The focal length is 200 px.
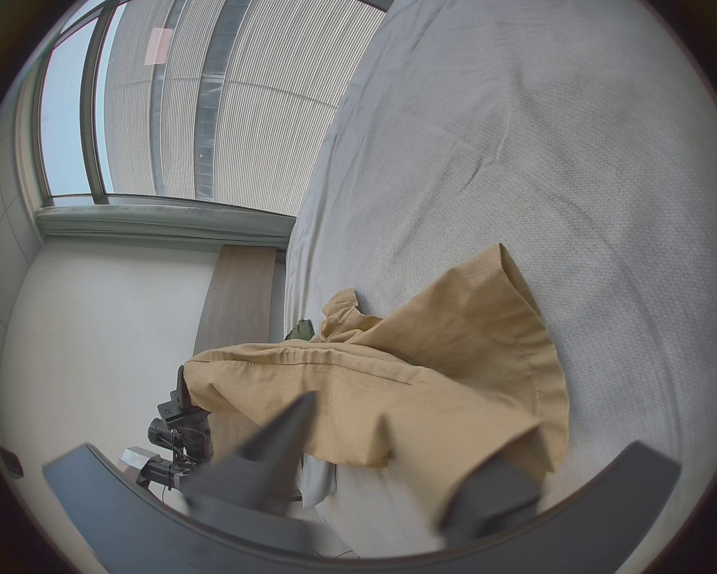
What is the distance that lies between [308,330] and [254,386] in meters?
0.339

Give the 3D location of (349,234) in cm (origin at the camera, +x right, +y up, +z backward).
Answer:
(-1.7, 9.4, -35.3)

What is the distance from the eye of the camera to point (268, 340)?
991 millimetres

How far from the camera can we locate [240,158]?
946 millimetres

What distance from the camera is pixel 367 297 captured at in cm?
27.1

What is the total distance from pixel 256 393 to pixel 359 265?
21.8 centimetres

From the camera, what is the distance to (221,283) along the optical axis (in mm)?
1078

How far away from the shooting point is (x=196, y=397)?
0.191 meters

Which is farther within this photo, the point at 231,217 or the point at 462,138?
the point at 231,217

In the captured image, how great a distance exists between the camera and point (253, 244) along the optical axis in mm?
1279

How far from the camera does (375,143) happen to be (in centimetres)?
29.9

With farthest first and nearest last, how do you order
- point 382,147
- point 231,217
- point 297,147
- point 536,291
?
point 231,217 > point 297,147 > point 382,147 > point 536,291

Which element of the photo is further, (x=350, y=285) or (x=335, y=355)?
(x=350, y=285)

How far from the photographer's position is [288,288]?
41.61 inches

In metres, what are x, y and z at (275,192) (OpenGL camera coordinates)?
(-0.542, 0.610, -1.169)

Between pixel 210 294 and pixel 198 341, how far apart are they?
0.954 ft

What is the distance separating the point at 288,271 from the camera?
113.4 centimetres

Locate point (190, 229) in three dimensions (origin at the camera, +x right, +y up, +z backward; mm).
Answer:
(-1088, 375, -1027)

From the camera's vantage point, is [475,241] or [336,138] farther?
[336,138]

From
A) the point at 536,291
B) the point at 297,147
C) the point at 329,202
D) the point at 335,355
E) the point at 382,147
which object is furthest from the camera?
the point at 297,147

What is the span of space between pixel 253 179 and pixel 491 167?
4.413 ft

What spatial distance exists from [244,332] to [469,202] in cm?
112.4

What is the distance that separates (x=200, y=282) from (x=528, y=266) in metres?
1.506
